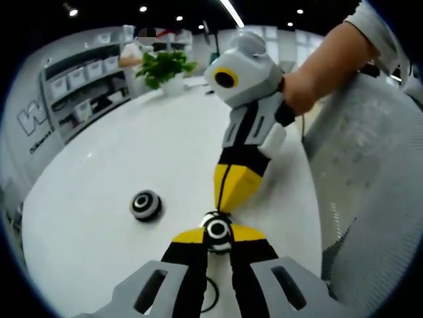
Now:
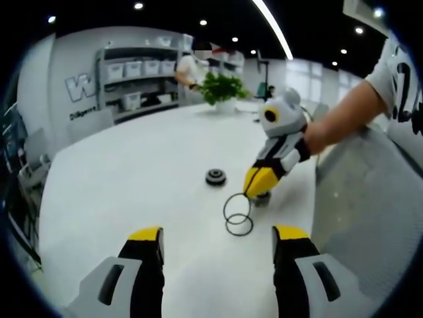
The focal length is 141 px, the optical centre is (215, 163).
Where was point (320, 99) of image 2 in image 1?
[279, 60]
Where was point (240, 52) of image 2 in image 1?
[188, 29]
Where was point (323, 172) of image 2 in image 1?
[314, 142]
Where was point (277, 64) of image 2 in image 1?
[228, 34]
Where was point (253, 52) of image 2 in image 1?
[201, 26]
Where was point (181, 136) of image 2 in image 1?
[117, 139]
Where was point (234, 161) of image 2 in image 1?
[177, 162]
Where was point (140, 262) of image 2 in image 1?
on the gripper
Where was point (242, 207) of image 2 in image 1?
hidden
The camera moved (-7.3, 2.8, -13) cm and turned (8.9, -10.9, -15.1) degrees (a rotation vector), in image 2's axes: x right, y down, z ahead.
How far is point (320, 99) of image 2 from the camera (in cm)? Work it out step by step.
Same point in image 1: (279, 60)
Lens distortion: too large to triangulate
Depth ~ 353.1 cm
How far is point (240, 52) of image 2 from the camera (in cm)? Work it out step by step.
Same point in image 1: (188, 29)
Lens distortion: too large to triangulate
Depth ~ 398.6 cm
